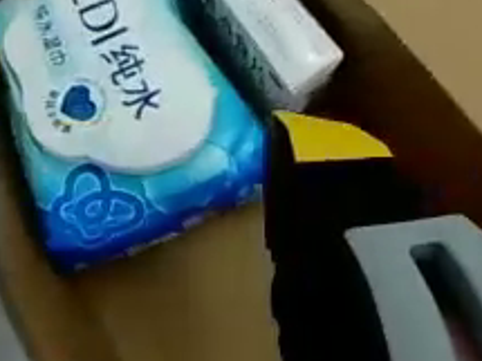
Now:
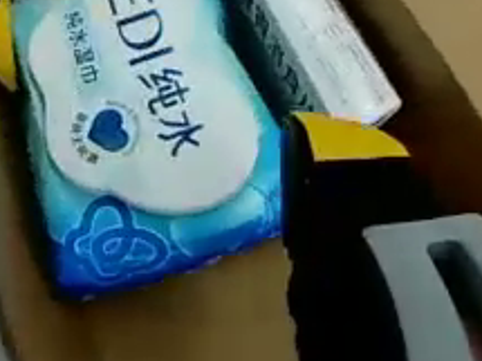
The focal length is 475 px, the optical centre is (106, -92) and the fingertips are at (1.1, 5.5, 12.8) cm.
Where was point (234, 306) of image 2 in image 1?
[218, 270]
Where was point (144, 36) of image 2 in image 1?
[103, 20]
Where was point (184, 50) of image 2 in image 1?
[139, 28]
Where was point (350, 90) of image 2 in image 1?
[292, 47]
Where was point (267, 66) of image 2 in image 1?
[218, 36]
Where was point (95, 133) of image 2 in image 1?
[67, 107]
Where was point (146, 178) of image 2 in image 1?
[116, 141]
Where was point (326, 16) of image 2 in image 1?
out of view
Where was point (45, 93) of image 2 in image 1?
[21, 79]
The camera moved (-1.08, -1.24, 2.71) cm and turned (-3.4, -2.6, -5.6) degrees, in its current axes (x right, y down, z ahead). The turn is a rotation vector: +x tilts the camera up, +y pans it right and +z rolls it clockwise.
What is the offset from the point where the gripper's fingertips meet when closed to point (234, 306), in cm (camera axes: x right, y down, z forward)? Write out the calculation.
Same point in image 1: (218, 270)
Lens distortion: too large to triangulate
Estimated depth: about 14.3 cm
Right of the camera: about 5.4 cm
Down from the camera: about 16.9 cm
From the fingertips = (right, down, depth) - fingertips = (5.4, 16.9, 14.3) - (1.1, 5.5, 12.8) = (4.3, 11.4, 1.5) cm
If I closed now, would that point be between the fingertips? no
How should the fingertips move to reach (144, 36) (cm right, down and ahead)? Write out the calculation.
Same point in image 1: (103, 20)
Lens distortion: small
With the camera's turn undone = (103, 20) rotated by (3.4, 2.6, 5.6) degrees = (115, -9)
Parallax in y = -9 - 36 = -45 px
Pixels from centre = -9 - (-92) = 83 px
Depth = (focal length * move down - pixels from centre * move ahead) / parallax = (475 * (-1.24) - 83 * 2.71) / (-45) = (-589 - 224.93) / (-45) = -813.93 / (-45) = 18.1 cm
Right of the camera = (x - centre x) * depth / focal length = (144 - 106) * 18.1 / 475 = 1.4 cm
Down from the camera = (y - centre y) * depth / focal length = (36 - (-92)) * 18.1 / 475 = 4.9 cm
From the fingertips = (right, down, depth) - fingertips = (1.4, 4.9, 18.1) - (1.1, 5.5, 12.8) = (0.3, -0.6, 5.3) cm
If I closed now, would that point be between the fingertips? no
